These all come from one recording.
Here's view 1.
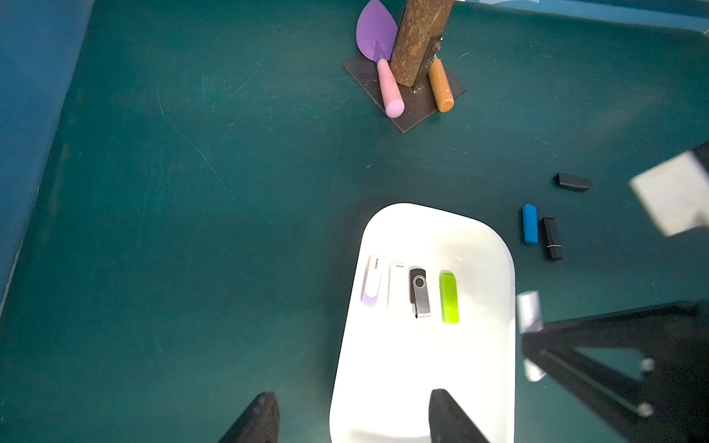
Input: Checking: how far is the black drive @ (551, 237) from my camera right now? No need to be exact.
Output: Approx. 14 inches.
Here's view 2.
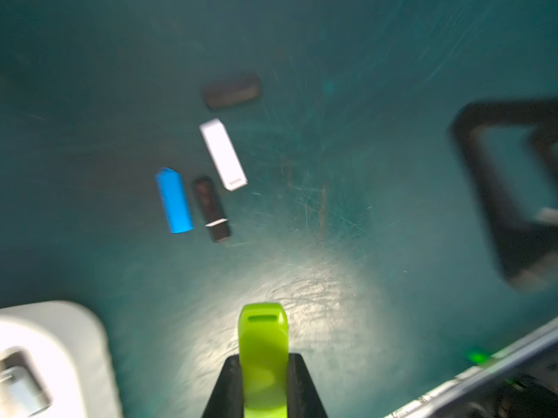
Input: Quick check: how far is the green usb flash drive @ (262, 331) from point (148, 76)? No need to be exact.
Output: Approx. 9 inches.
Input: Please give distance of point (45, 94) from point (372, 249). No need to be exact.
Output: Approx. 13 inches.
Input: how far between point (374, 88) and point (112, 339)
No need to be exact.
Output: Approx. 13 inches.
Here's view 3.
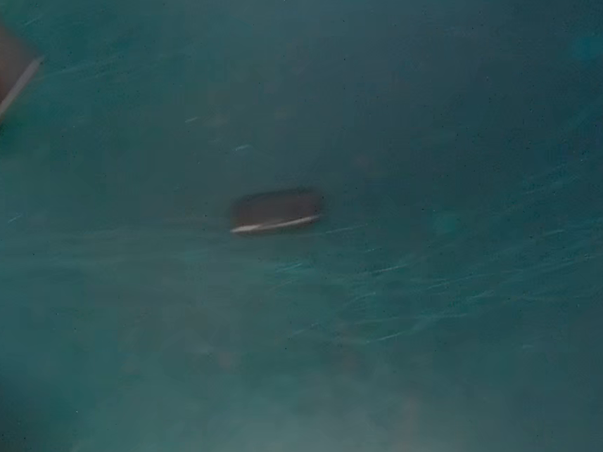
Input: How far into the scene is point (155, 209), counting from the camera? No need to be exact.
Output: Approx. 12 inches.
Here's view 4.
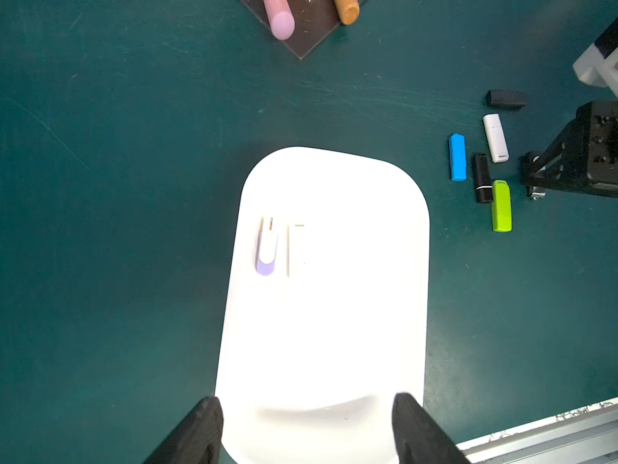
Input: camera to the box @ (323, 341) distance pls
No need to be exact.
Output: Approx. 10 inches.
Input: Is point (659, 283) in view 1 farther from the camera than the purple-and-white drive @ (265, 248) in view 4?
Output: Yes.
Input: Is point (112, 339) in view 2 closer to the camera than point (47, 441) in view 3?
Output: Yes.
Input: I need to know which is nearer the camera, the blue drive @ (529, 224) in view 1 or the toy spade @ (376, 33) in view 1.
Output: The blue drive.
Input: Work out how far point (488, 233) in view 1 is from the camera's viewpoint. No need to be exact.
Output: Approx. 11 inches.
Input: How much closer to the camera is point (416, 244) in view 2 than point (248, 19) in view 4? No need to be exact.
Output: 2 inches.
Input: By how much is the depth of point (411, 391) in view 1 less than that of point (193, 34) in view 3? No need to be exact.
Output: 2 inches.
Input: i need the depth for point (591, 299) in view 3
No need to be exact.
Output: Approx. 10 inches.
